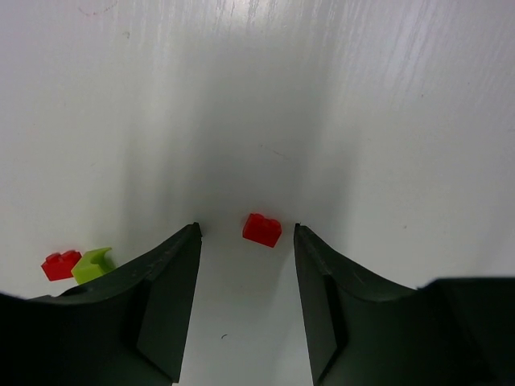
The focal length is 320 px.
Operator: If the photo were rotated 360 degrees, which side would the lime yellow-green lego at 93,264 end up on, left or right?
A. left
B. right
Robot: A.
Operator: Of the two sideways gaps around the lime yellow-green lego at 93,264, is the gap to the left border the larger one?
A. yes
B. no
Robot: B.
